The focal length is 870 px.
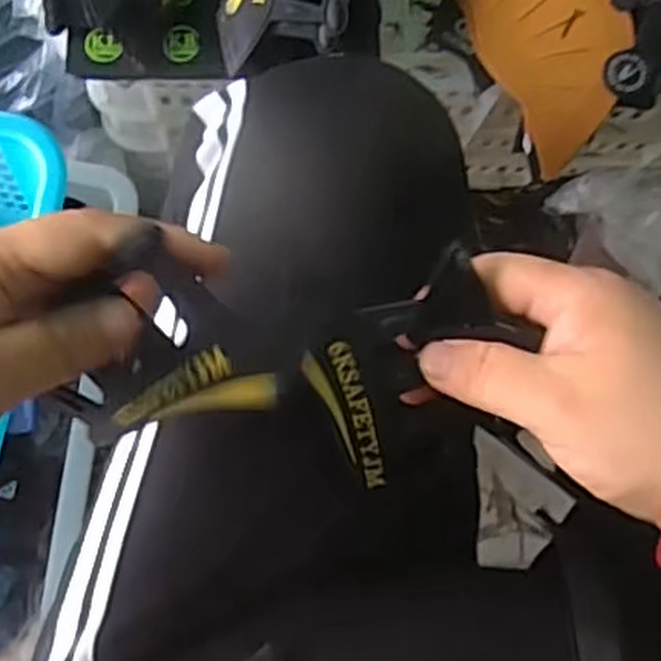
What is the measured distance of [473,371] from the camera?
0.30 meters

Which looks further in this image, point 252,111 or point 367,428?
point 252,111

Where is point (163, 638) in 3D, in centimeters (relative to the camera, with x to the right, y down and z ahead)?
(-6.4, 11.8, 33.3)

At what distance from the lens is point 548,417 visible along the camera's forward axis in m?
0.28

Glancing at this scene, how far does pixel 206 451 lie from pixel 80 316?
107 mm

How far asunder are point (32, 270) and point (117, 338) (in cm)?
3.3

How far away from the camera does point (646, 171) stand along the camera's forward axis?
2.485ft

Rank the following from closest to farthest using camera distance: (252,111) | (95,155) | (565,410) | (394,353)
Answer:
(565,410)
(394,353)
(252,111)
(95,155)

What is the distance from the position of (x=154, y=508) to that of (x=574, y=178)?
0.55m

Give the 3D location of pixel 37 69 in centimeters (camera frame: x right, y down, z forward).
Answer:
(-22.5, -20.0, 64.7)

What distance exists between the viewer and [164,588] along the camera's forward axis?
0.34 meters

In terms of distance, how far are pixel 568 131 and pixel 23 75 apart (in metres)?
0.41

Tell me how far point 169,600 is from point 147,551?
23 mm

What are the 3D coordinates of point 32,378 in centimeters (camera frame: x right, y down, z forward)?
(-9.0, 1.4, 25.8)

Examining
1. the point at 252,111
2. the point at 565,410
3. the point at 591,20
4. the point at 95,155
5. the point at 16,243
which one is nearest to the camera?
the point at 16,243

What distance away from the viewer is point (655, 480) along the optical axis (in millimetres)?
269

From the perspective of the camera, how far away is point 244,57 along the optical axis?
1.660 ft

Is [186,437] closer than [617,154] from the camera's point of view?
Yes

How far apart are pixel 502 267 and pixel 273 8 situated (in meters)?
0.27

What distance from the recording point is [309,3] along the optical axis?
19.59 inches

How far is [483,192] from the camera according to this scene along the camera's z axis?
812 mm

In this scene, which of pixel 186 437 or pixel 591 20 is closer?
pixel 186 437

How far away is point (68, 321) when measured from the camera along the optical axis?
10.30 inches
